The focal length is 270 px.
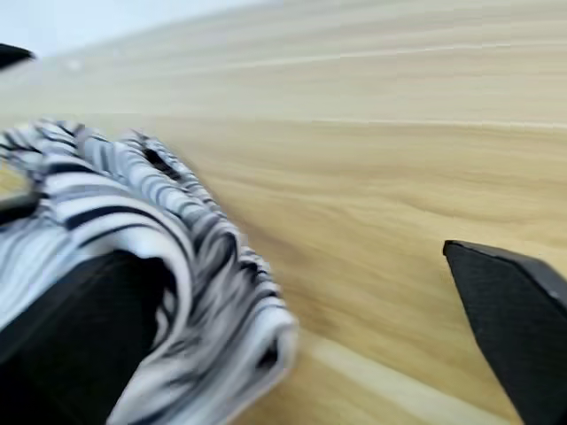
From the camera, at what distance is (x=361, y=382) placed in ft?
0.272

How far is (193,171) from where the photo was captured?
190 mm

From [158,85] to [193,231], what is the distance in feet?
1.057

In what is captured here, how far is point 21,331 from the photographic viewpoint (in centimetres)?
4.5

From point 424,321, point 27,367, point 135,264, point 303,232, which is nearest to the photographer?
point 27,367

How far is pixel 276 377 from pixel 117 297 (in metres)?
0.046

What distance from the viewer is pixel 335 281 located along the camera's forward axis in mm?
109

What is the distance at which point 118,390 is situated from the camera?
62 mm

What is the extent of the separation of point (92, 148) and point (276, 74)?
0.193 metres

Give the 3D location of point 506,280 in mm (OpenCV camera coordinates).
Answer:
(52, 13, 64)

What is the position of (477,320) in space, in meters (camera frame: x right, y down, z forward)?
(0.057, 0.028, 0.082)

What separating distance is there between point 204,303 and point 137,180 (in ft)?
0.195

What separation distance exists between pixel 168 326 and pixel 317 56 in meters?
0.286

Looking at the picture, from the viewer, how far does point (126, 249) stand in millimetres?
69

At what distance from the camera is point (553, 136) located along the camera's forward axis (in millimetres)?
130

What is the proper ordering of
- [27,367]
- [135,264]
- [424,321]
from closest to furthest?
[27,367] → [135,264] → [424,321]

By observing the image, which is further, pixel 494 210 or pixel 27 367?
pixel 494 210

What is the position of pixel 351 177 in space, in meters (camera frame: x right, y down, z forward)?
(0.035, -0.027, 0.147)

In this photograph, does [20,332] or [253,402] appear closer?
[20,332]

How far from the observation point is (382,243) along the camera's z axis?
0.380 ft

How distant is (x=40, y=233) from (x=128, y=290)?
0.041 m

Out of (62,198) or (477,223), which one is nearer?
(62,198)

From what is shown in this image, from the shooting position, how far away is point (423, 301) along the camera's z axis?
0.314ft
